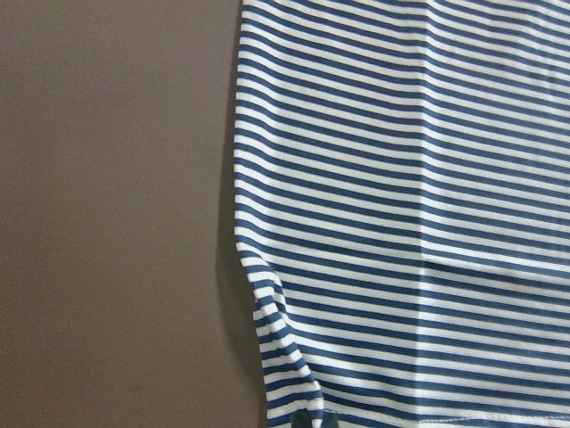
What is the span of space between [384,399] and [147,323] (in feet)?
0.342

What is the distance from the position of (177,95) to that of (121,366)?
114 mm

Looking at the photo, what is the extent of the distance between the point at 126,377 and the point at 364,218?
119 millimetres

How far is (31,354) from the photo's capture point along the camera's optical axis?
15.9cm

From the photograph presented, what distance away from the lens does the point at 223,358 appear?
0.170 m

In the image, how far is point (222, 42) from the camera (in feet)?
0.611

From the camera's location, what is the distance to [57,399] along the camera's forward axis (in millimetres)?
159

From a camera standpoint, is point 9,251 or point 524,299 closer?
point 9,251

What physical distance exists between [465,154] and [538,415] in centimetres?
12.3

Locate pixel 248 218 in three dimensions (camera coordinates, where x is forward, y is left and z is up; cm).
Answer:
(17.7, 1.6, -0.1)

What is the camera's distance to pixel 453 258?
0.190 metres

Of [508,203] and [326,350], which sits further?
[508,203]

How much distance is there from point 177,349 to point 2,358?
6.6 cm

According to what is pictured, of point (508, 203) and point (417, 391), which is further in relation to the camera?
point (508, 203)

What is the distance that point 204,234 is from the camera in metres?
0.175

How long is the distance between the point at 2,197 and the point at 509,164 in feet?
0.743

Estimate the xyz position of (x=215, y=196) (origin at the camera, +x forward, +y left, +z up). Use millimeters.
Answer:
(177, 30, 8)

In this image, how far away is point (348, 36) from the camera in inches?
7.88

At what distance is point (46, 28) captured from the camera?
175 millimetres

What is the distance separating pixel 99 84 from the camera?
0.175 m

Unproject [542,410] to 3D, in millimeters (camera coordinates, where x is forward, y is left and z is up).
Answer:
(186, -117, -88)
